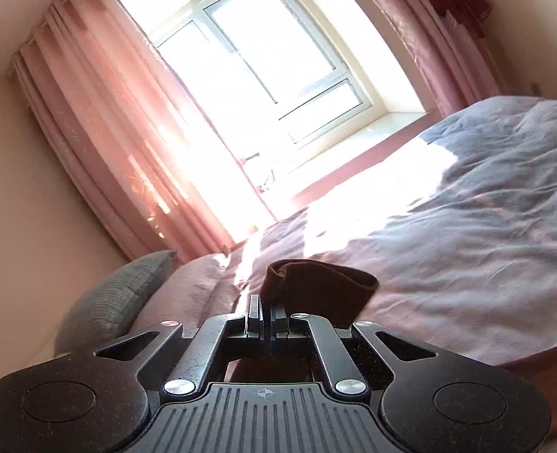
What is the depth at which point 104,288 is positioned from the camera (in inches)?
26.10

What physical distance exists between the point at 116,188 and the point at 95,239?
38.9cm

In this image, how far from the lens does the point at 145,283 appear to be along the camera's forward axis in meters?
0.732

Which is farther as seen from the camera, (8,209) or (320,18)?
(320,18)

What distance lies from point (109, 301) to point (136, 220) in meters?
1.188

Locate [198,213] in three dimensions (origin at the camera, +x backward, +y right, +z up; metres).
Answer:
(-1.586, -0.440, 0.073)

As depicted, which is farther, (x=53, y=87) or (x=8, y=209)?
(x=53, y=87)

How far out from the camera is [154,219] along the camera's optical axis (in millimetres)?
1620

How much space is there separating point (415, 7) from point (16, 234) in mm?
2497

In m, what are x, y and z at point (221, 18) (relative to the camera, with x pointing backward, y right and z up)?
(-1.878, -0.418, 1.641)

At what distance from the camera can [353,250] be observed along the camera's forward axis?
66.8 centimetres

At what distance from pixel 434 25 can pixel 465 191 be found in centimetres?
129.6

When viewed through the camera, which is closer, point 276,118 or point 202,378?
point 202,378

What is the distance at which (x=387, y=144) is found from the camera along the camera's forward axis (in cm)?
151.7

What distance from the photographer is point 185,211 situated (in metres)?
1.583

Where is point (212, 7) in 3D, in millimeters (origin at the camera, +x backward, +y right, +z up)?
(-1837, -490, 1748)

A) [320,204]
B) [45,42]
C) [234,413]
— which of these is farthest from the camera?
[45,42]

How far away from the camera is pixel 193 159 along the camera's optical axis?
1527 millimetres

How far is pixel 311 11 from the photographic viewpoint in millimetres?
1899

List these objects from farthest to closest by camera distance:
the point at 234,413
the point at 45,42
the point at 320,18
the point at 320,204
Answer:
the point at 320,18 > the point at 45,42 > the point at 320,204 > the point at 234,413

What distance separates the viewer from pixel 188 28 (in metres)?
1.860

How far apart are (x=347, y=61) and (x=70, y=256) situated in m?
2.379

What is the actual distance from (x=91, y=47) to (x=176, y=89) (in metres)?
0.691
